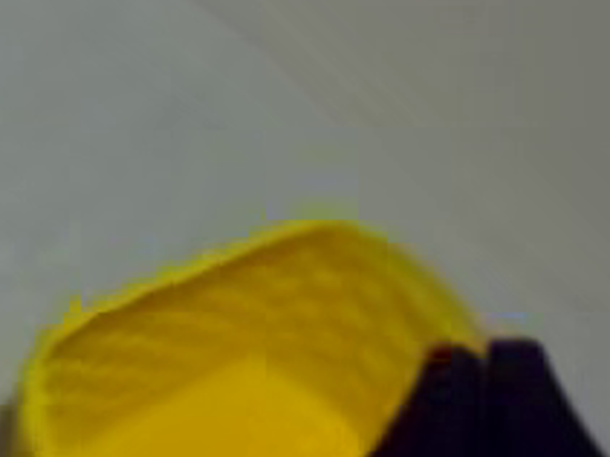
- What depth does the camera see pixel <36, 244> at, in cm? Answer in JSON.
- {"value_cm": 53.2}
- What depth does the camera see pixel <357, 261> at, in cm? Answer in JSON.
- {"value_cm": 49.7}
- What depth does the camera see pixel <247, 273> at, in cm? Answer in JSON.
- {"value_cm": 48.3}
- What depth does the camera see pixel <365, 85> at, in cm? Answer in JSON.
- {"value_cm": 65.2}
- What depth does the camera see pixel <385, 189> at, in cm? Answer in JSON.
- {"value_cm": 65.7}
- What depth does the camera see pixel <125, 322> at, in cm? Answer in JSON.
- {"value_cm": 43.5}
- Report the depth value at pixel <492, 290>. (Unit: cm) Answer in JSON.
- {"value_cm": 65.8}
